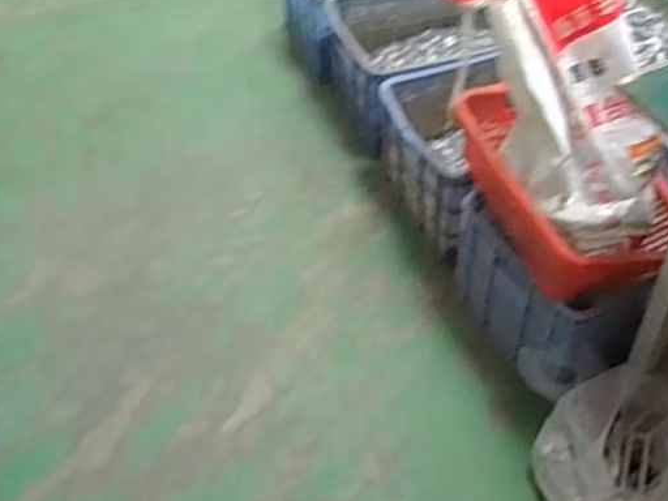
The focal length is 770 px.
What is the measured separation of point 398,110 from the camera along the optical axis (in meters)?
1.68

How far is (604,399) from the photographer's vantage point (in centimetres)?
131.7

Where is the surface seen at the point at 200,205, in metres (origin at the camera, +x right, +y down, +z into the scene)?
(-0.298, -0.111, 1.893)

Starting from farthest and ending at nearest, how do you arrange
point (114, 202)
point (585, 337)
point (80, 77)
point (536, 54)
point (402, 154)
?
point (80, 77), point (114, 202), point (402, 154), point (585, 337), point (536, 54)

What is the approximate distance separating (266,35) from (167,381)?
1.16 meters

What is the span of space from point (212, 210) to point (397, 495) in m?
0.82

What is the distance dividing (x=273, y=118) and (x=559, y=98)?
0.98 metres

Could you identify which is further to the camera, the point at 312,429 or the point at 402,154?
the point at 402,154

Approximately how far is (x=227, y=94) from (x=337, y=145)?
36.5 cm

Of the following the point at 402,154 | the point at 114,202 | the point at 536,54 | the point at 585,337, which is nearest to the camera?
the point at 536,54

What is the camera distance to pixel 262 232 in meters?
1.81

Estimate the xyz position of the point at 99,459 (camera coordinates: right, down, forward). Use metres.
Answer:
(-0.388, 0.356, 1.474)

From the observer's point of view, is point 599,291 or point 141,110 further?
point 141,110

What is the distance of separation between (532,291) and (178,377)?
706 millimetres

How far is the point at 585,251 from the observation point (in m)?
1.25

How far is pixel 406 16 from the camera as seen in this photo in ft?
7.63

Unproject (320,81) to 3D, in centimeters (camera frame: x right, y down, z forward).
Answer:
(-3.0, -46.5, 211.9)

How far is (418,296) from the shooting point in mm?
1714

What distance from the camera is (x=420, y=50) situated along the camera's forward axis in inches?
78.24

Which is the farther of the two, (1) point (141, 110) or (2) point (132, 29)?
(2) point (132, 29)

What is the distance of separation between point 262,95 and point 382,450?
109.2cm

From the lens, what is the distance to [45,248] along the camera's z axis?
72.76 inches

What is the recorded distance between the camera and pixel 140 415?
1538 millimetres
